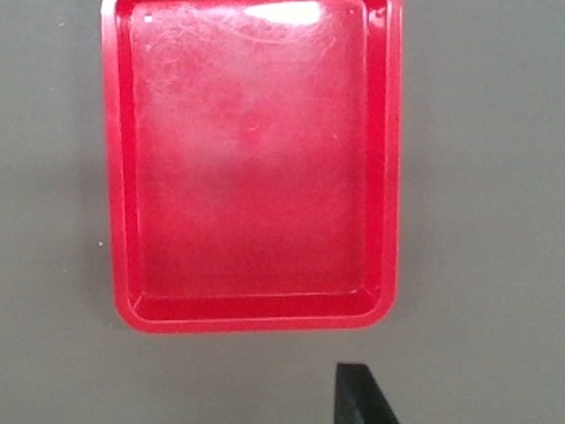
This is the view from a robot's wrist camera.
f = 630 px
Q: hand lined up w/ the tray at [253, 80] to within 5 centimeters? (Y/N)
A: N.
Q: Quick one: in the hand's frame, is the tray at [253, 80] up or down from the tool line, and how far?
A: 0.074 meters up.
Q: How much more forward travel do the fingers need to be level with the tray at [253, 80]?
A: 0.431 meters.
